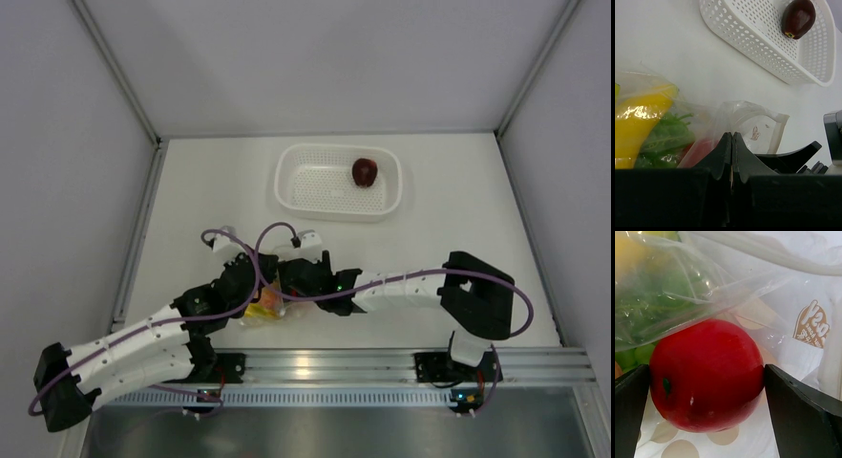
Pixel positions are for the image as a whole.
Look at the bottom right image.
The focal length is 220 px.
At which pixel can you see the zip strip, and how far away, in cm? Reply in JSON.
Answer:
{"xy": [758, 241], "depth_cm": 18.6}

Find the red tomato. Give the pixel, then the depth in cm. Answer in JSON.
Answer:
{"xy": [707, 371], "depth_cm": 12.3}

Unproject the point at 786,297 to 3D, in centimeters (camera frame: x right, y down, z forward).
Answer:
(4.8, -3.9, 18.6)

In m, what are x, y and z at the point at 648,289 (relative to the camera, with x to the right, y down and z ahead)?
(-0.060, -0.041, 0.160)

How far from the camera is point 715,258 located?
0.18 meters

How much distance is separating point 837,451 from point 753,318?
0.13m

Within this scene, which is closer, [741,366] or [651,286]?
[741,366]

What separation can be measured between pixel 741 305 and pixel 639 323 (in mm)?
81

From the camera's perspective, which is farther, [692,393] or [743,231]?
[743,231]

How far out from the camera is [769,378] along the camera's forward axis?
13.9cm

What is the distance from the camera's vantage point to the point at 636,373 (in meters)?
0.12

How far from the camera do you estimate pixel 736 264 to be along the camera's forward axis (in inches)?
7.29

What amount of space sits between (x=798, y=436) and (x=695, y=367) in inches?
2.38

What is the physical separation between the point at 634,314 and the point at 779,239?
13.2 centimetres

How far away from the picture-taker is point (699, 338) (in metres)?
0.13

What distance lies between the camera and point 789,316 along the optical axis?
7.31 inches

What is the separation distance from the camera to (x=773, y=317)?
185mm

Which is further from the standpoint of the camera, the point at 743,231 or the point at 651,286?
the point at 743,231

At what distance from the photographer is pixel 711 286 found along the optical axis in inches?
6.72
